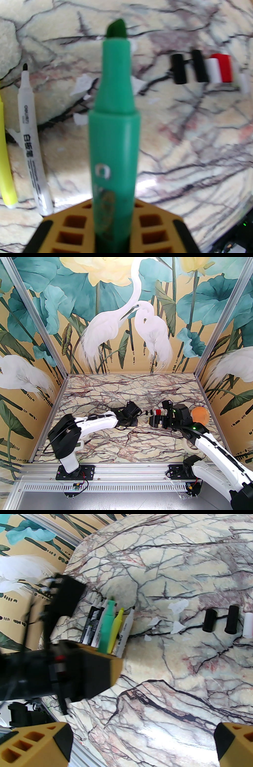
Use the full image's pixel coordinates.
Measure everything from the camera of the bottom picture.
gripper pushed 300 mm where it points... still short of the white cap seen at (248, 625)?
no

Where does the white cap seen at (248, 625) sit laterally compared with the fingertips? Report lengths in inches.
5.0 to the right

